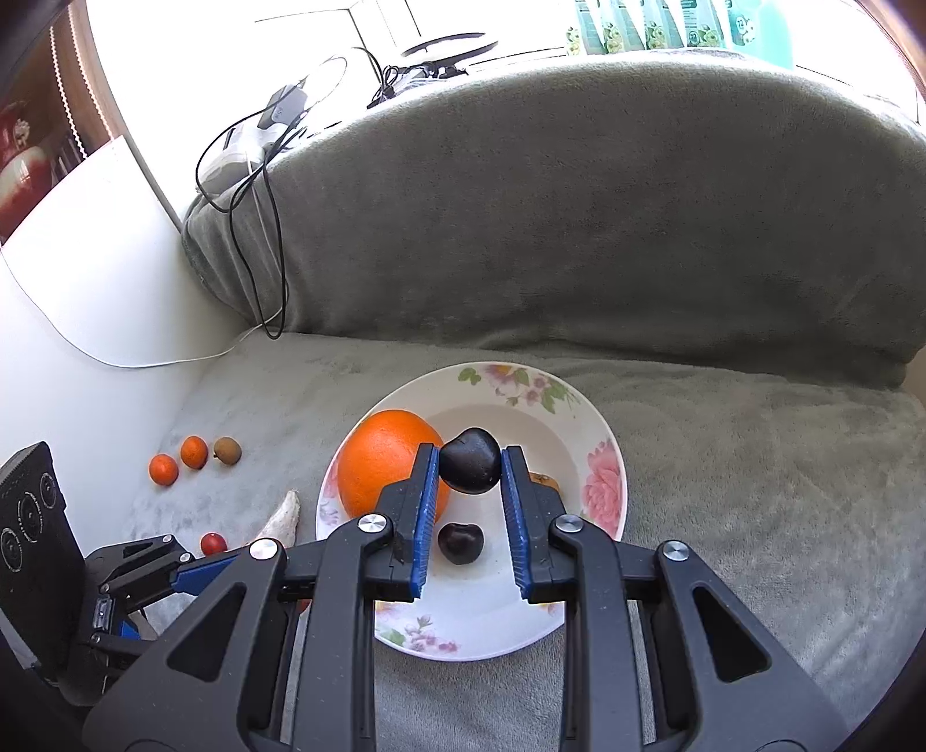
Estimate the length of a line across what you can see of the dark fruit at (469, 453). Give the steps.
Real span ≈ 2.3 cm
Opposite edges: (469, 428), (469, 494)
Span in pixels = 494 − 428 = 66 px
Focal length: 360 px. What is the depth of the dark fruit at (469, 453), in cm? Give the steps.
Depth = focal length × real span / span in pixels = 360 × 2.3 / 66 = 12.5 cm
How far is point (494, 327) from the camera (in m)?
0.300
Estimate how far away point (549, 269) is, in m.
0.234
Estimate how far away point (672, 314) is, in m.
0.215
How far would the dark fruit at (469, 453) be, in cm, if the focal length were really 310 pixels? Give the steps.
Depth = focal length × real span / span in pixels = 310 × 2.3 / 66 = 10.8 cm
